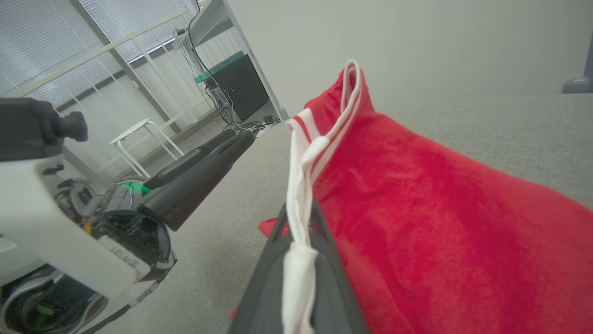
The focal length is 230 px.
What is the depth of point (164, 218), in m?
0.125
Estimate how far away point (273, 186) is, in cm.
35.8
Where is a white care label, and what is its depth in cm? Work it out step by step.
Position in the image: (118, 249)
Opposite edges: (107, 236), (144, 275)
Size in pixels = sqrt((144 - 107)**2 + (275 - 236)**2) = 54 px
Real size ~ 2.7 cm
Distance = focal length * real size / size in pixels = 230 * 2.7 / 54 = 11.5 cm
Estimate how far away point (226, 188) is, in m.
0.456
